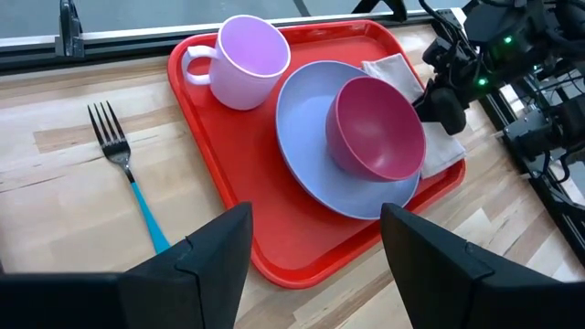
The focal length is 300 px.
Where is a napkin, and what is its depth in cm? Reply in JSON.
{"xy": [388, 68], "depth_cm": 56.8}
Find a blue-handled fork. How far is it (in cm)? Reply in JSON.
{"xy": [112, 143], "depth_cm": 32.2}
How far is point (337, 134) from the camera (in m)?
0.354
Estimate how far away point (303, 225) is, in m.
0.390
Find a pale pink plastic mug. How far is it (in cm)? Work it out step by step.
Position in the image: (250, 53)
Endpoints: (213, 94), (262, 20)
Apparent size = √((262 − 213)² + (94 − 20)²) = 89 px
Actual size ≈ 10.8 cm
Depth = focal length × actual size / apparent size = 300 × 10.8 / 89 = 36.4 cm
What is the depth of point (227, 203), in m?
0.338
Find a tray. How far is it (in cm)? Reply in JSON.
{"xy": [309, 240], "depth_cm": 38.6}
